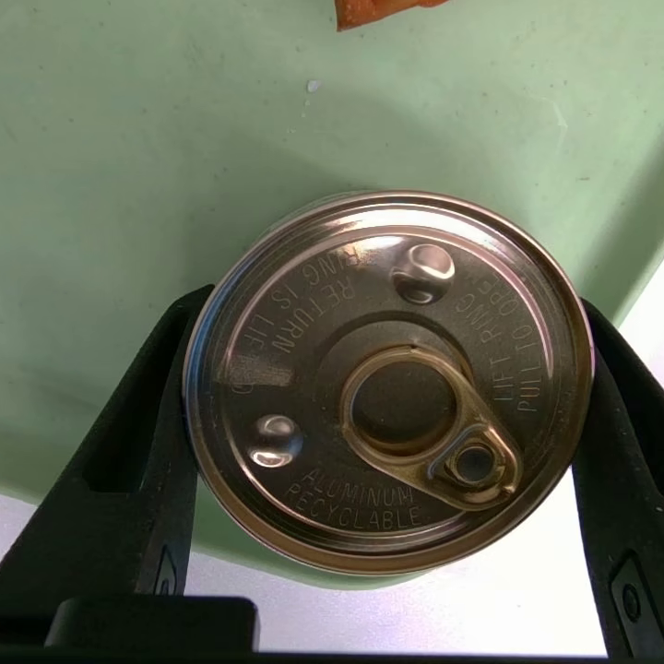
- Would the green tray near (37, 158) have to move rightward in the picture to reach its centre?
- Yes.
- In a left-right mirrored copy of this photo, which side shows the green tray near (37, 158), right or left?
- Right.
